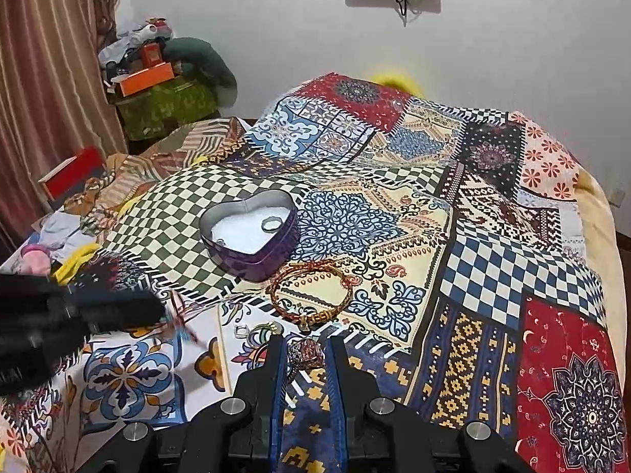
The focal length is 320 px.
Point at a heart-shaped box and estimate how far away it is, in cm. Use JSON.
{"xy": [258, 266], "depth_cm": 27.5}
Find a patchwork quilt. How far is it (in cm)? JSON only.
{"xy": [447, 213], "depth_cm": 30.7}
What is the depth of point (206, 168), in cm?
42.1
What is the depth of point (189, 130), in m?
1.104
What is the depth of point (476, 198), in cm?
38.5
